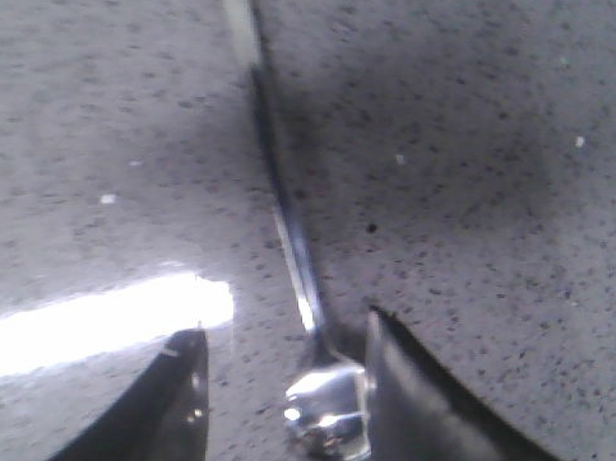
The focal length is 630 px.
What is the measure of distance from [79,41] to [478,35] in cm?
12.7

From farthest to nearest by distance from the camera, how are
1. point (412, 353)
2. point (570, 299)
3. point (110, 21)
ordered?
point (570, 299), point (110, 21), point (412, 353)

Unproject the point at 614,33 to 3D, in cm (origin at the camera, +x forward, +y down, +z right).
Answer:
(20.7, -6.4, 9.9)

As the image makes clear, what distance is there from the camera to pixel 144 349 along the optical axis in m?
0.210

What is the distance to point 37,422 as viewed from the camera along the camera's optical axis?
210 mm

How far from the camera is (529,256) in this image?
0.709 ft

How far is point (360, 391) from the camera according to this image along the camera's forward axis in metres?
0.217

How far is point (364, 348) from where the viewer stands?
216 mm

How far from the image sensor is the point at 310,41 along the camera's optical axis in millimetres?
199

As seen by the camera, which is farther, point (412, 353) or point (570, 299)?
point (570, 299)

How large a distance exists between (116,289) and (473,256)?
0.119 metres

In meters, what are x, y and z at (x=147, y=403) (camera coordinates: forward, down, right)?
(0.086, 0.024, -0.022)

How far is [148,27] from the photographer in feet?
0.636

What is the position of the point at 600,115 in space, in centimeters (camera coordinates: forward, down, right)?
(21.1, -3.8, 9.5)

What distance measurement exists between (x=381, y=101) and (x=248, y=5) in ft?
0.172

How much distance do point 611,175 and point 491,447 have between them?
165mm

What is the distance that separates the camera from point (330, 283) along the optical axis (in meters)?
0.212

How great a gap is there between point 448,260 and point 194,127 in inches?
3.74

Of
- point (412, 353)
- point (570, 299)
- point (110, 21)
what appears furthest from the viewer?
point (570, 299)

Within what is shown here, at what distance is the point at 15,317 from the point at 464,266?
0.149 meters

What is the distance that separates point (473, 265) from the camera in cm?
21.5
